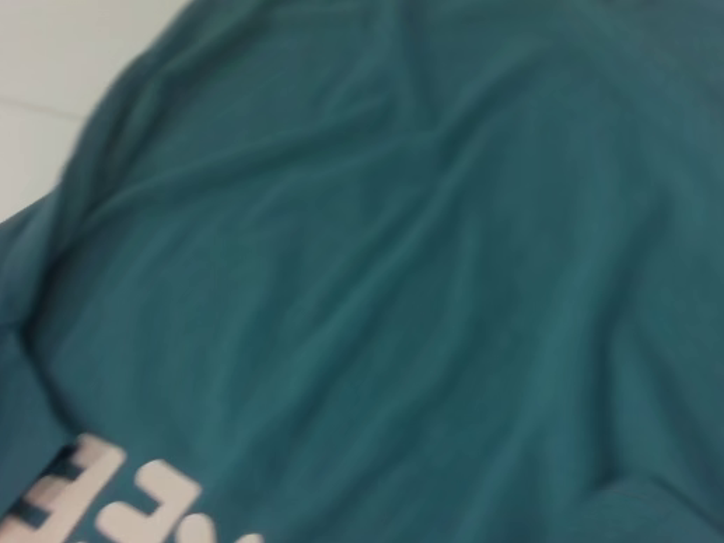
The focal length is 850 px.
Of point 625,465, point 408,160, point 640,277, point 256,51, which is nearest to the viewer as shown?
point 625,465

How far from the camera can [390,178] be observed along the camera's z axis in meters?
0.434

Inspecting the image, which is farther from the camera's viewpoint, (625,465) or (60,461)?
(60,461)

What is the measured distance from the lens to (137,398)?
1.207ft

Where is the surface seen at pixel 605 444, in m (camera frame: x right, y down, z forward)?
(0.086, 0.061, 0.299)

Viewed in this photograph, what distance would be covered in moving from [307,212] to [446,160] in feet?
0.249

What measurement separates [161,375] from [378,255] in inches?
4.40

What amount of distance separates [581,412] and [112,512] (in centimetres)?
18.3

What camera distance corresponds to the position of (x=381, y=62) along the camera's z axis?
1.666 feet

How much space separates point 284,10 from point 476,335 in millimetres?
316

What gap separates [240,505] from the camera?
0.318 meters

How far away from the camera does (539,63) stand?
18.68 inches

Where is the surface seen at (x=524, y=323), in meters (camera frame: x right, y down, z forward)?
(0.067, 0.022, 0.349)

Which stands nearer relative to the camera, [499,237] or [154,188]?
[499,237]

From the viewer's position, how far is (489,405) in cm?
32.5

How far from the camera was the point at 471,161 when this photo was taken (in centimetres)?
43.0

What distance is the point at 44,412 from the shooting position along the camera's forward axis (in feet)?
1.196

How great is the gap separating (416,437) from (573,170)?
163 mm

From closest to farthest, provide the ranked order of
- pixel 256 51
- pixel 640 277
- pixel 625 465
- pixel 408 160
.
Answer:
pixel 625 465, pixel 640 277, pixel 408 160, pixel 256 51

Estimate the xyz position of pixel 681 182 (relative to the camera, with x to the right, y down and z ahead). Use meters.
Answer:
(0.145, -0.040, 0.386)

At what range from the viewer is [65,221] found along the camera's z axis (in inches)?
17.39

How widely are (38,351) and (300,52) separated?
0.249 meters

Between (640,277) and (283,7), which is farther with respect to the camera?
(283,7)
